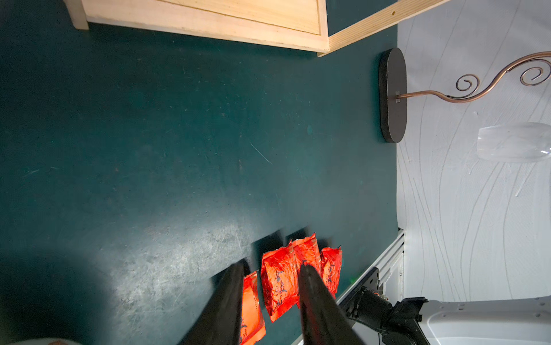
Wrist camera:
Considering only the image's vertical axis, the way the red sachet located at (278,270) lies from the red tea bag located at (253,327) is up.
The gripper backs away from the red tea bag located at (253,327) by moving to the right.
